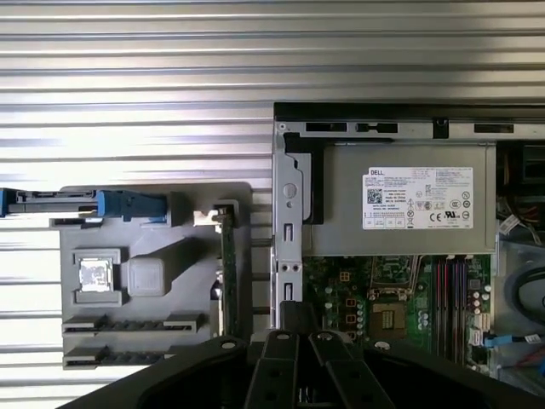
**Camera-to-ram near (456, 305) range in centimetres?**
37.1

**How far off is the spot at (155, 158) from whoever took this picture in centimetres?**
38.4

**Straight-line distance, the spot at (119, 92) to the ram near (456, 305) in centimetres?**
45.0

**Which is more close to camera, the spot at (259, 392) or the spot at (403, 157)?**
spot at (259, 392)

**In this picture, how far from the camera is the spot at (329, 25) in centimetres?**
38.1

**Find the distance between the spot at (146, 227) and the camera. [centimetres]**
35.4

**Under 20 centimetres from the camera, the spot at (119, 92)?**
no

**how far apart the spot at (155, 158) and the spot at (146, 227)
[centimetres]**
8.3

